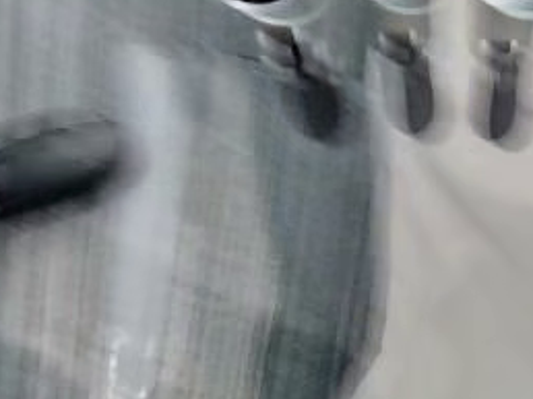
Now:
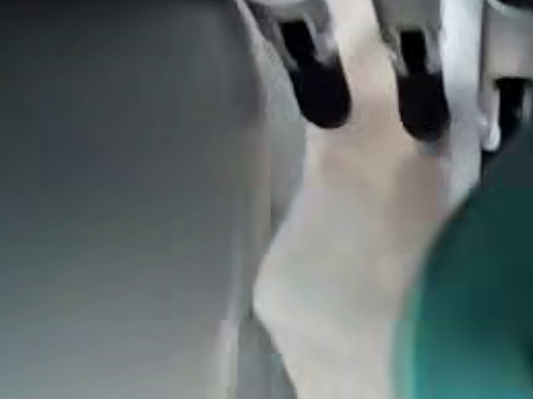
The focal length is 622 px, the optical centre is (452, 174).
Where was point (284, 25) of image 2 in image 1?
on the gripper
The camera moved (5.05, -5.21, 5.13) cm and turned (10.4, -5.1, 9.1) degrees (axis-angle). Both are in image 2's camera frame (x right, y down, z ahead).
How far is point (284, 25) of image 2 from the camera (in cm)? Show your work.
Match in image 1: it moves with the camera, so can't triangulate
Depth ≈ 12.2 cm
